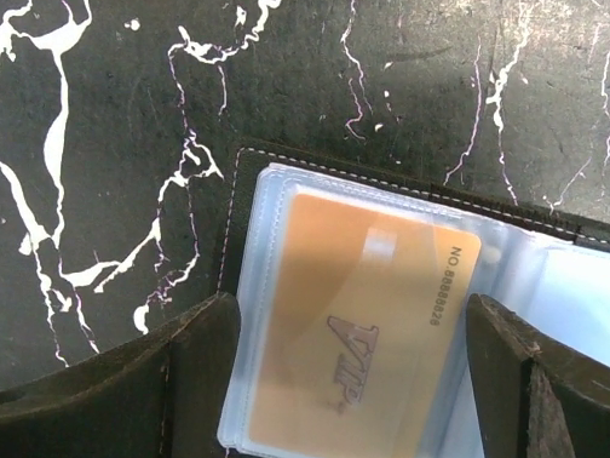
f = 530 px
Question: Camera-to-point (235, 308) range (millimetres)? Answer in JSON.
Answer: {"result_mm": 151}

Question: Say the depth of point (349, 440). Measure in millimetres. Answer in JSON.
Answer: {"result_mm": 167}

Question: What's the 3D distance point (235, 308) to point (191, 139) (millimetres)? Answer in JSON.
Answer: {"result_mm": 52}

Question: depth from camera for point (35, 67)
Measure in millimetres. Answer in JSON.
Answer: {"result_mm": 170}

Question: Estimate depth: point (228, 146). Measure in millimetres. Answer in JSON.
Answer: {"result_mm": 161}

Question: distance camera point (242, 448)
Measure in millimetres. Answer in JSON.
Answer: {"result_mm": 178}

